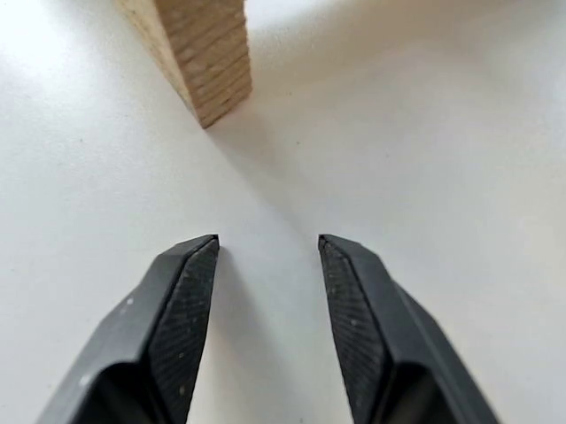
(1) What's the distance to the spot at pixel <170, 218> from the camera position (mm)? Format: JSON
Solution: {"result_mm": 108}
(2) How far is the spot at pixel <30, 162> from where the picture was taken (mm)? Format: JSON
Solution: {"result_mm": 112}
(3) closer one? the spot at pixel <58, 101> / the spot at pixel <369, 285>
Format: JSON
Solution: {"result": "spot at pixel <369, 285>"}
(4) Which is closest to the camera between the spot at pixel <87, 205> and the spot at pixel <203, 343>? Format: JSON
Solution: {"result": "spot at pixel <203, 343>"}
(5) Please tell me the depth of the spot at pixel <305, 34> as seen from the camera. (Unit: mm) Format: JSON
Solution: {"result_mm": 135}
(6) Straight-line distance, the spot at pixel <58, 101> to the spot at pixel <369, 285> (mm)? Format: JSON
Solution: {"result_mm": 150}
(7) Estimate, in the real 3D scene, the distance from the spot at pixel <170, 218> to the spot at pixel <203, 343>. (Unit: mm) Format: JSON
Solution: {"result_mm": 52}
